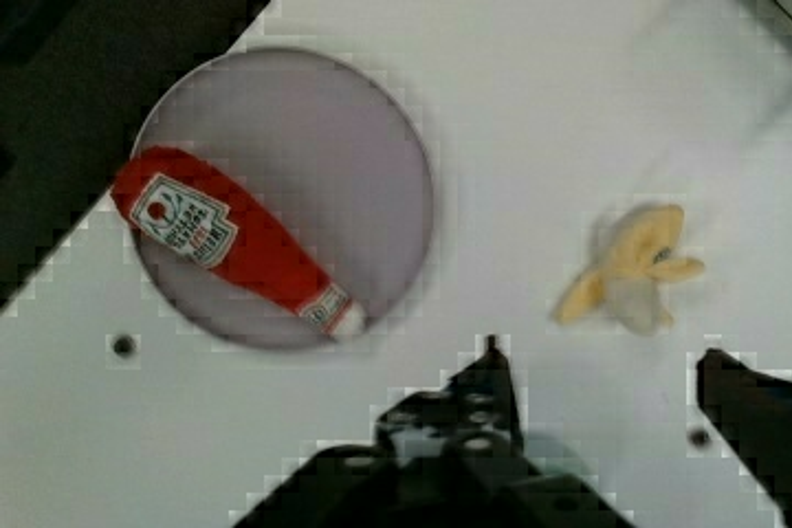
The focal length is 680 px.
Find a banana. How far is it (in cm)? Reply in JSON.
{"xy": [632, 269], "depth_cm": 56.1}
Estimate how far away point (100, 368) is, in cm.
55.8
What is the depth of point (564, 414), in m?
0.557
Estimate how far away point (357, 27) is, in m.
0.560
